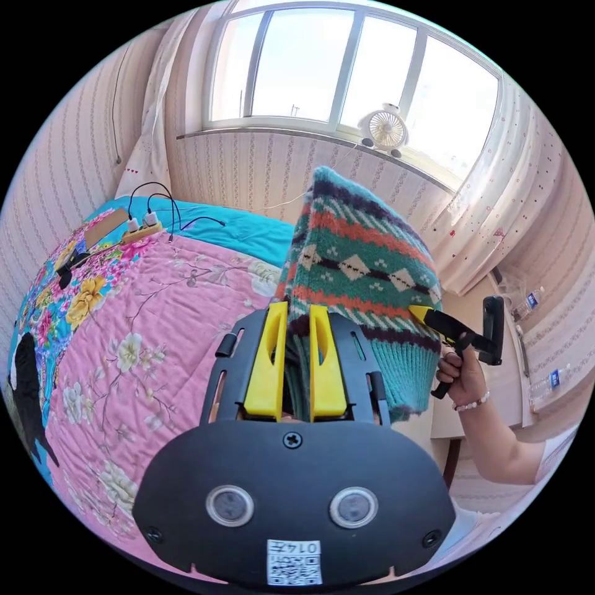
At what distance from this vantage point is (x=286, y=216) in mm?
1189

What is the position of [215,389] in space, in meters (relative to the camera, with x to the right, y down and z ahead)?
(-0.037, 0.037, 0.066)

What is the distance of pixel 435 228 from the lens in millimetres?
811

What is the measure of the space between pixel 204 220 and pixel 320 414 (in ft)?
2.48

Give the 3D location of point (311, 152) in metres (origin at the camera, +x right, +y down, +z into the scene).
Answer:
(0.063, -0.882, 0.783)

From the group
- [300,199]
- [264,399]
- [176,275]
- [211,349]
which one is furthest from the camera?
[300,199]

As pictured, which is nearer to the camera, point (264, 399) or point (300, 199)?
point (264, 399)

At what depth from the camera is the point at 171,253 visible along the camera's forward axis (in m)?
0.47

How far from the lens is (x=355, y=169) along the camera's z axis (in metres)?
0.79

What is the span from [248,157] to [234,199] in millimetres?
373

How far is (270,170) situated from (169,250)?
87.2 centimetres

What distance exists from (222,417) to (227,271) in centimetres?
47.0

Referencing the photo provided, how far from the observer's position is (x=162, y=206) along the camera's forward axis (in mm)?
611

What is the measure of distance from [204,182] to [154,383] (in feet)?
5.02

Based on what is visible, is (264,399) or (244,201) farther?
(244,201)

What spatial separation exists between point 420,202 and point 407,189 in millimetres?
112

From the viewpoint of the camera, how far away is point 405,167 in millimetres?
675

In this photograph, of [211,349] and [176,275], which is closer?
[211,349]

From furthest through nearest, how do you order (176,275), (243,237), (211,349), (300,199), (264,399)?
1. (300,199)
2. (243,237)
3. (176,275)
4. (211,349)
5. (264,399)

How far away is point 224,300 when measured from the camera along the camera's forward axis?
41.3cm

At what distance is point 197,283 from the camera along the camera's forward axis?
42.5 centimetres

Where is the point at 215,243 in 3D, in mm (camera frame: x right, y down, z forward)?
(-285, -202, 525)

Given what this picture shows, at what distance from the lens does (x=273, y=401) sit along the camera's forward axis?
0.06 m
